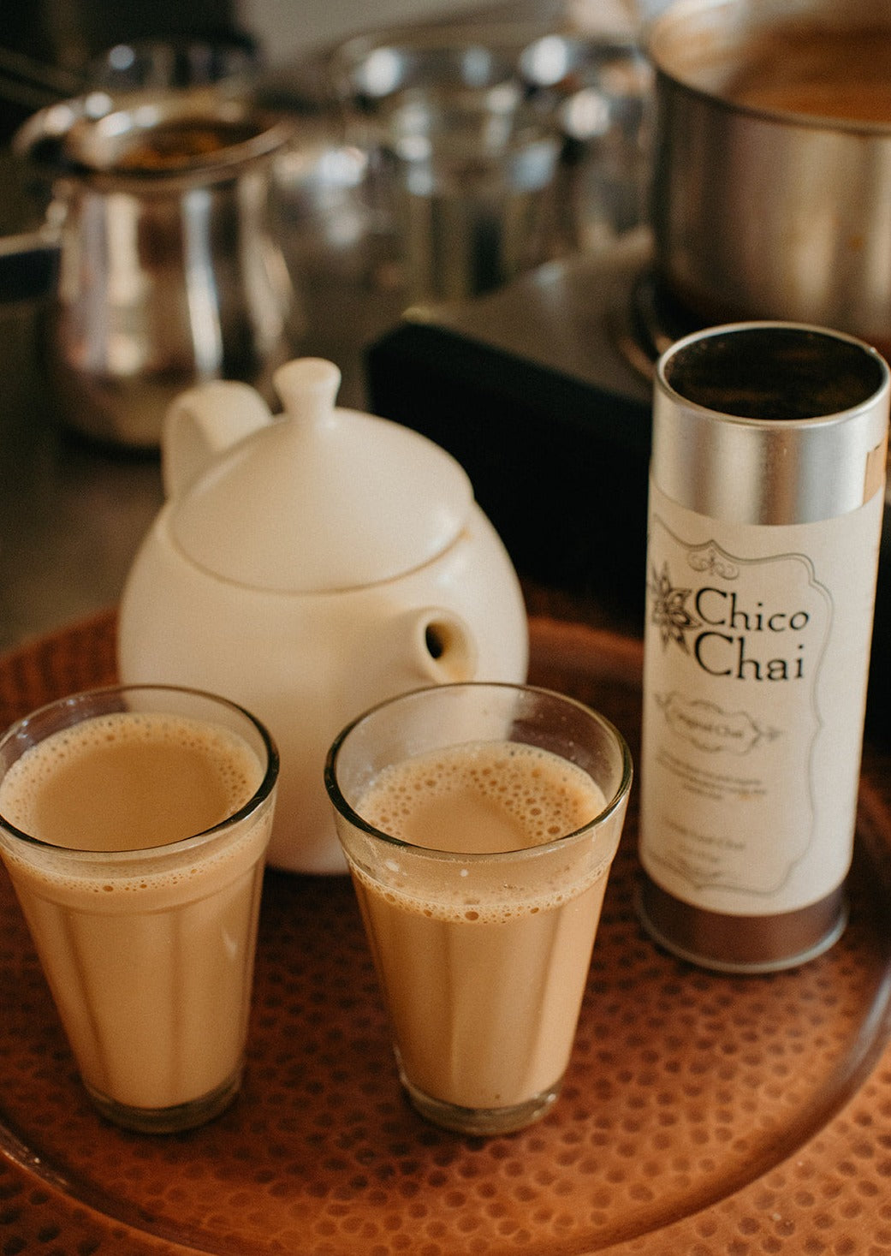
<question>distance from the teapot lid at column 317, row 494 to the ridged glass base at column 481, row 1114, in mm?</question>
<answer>Approximately 185 millimetres.</answer>
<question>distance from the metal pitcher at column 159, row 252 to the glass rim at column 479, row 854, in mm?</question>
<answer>Approximately 408 millimetres.</answer>
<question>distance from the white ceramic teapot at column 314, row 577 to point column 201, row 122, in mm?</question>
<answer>Approximately 380 millimetres.</answer>
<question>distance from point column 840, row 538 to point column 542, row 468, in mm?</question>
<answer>Approximately 216 millimetres.</answer>
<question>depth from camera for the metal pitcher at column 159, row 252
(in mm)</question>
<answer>Approximately 857 millimetres.</answer>
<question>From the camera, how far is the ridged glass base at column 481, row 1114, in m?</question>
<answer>Approximately 0.584 metres.</answer>
